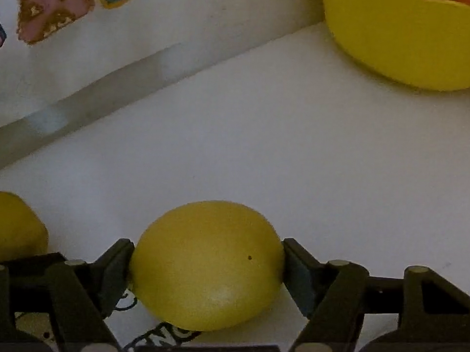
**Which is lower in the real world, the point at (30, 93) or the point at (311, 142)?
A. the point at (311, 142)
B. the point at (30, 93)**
A. the point at (311, 142)

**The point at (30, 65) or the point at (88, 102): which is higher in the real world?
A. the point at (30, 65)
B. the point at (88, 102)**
A. the point at (30, 65)

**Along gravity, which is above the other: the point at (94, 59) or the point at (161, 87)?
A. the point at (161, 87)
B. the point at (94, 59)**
B. the point at (94, 59)

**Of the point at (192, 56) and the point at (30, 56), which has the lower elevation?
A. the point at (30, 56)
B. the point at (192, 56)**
B. the point at (192, 56)

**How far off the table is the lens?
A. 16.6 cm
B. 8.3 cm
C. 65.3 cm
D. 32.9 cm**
A. 16.6 cm

